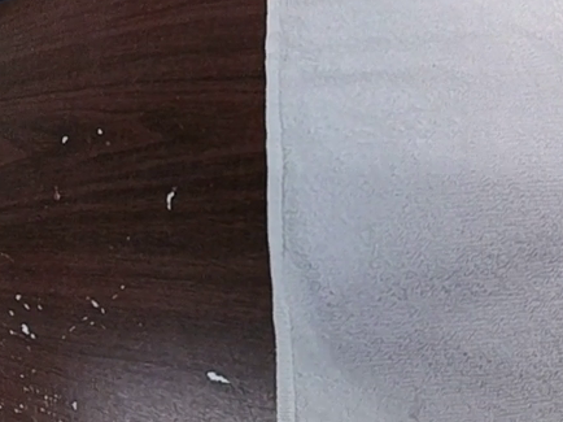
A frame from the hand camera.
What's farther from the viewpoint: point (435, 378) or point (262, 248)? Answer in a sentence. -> The more distant is point (262, 248).
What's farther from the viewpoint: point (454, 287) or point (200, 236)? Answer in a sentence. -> The more distant is point (200, 236).
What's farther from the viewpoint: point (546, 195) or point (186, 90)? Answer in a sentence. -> The more distant is point (186, 90).
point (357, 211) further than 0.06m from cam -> Yes
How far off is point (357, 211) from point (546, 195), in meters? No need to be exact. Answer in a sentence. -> That's roughly 0.06m.
